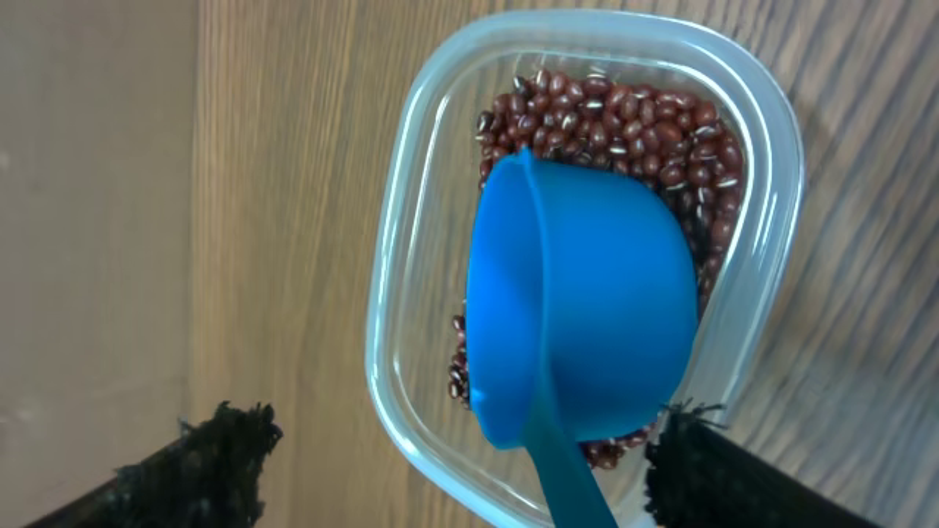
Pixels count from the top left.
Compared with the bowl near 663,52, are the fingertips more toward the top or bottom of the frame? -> bottom
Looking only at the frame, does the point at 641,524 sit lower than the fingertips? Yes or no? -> yes
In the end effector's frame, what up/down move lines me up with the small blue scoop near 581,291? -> 0.021 metres up
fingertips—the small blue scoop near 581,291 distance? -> 0.040 metres
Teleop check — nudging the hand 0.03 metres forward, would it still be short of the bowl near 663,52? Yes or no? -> yes
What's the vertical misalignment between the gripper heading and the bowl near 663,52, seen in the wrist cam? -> 0.070 metres up
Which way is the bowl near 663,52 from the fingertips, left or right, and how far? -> 0.049 metres to the right
